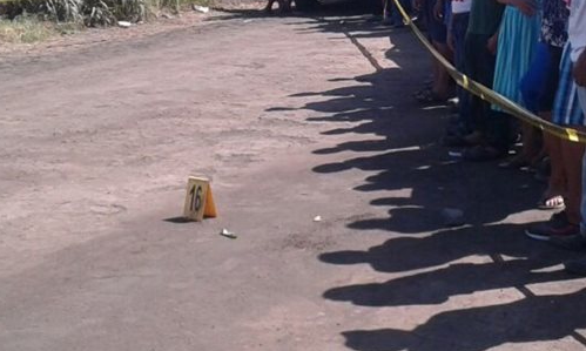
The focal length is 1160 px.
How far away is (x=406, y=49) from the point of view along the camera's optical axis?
15.1 m

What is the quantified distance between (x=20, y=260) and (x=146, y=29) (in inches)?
454

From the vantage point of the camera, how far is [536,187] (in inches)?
312

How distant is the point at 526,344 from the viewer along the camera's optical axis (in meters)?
5.17

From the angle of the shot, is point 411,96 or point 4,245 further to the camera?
point 411,96

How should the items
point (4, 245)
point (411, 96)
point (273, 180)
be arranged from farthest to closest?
point (411, 96) > point (273, 180) > point (4, 245)

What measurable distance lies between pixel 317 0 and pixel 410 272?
1524 cm

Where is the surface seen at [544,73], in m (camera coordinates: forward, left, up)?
(7.05, -1.55, 0.63)

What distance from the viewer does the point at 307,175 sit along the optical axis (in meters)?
8.49

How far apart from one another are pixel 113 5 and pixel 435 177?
10829 mm

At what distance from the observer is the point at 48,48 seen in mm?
15549

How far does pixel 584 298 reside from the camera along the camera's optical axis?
18.7ft

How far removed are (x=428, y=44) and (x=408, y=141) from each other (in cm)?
164

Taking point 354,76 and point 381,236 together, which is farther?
point 354,76

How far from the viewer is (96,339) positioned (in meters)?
5.35

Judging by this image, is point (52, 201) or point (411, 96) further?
point (411, 96)

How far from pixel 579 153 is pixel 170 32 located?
11882 millimetres

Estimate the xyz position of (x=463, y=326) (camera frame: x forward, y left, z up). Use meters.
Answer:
(5.40, -0.79, -0.70)

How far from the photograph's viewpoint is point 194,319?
18.3 ft

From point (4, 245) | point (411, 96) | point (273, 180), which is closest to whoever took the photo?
point (4, 245)

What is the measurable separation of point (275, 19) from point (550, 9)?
12.8 metres

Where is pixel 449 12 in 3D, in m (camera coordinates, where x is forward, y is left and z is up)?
(9.68, -1.32, 1.37)

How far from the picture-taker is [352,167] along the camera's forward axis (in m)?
8.75
